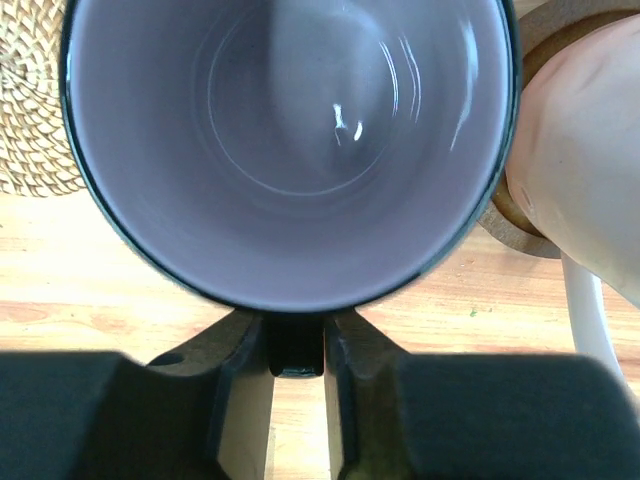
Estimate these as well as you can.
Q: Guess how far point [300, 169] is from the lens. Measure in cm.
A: 14.1
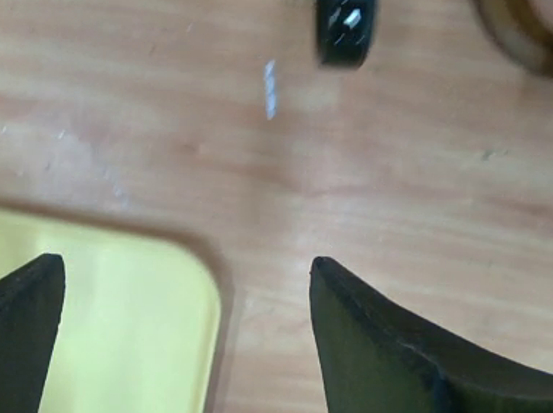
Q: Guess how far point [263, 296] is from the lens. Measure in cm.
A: 28.9
